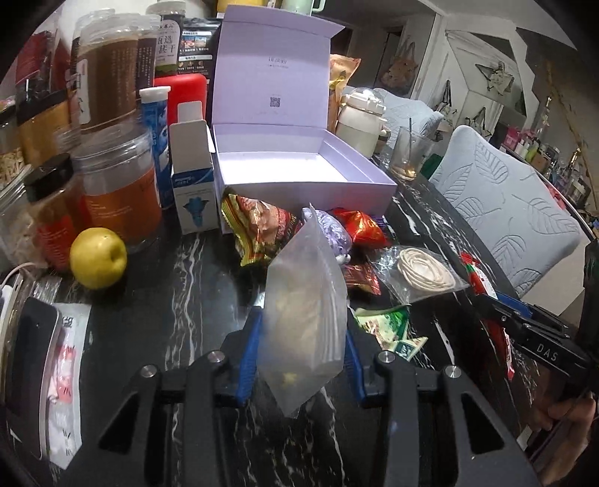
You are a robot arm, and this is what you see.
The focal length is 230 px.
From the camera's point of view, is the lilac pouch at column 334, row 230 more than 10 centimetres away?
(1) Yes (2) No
1

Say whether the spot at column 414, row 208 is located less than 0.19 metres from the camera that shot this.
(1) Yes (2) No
2

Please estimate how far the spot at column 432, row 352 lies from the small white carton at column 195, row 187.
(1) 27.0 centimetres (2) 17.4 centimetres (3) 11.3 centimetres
1

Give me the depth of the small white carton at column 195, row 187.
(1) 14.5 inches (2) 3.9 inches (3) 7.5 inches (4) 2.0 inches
3

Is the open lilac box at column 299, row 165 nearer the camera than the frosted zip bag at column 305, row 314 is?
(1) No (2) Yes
1

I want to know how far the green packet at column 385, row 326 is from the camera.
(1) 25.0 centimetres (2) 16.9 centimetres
2

